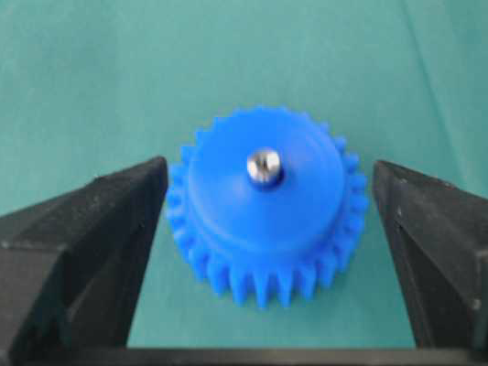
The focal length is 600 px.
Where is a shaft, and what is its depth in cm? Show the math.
Pixel: (265, 164)
Endpoints: (261, 150), (268, 187)
Apparent size = √((268 - 261)² + (187 - 150)²) = 38 px
Actual size ≈ 1.4 cm
Distance = focal length · actual size / apparent size = 600 · 1.4 / 38 = 22.1 cm
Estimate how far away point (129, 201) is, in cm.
12.0
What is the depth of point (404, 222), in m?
0.132
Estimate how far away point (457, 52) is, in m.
0.302
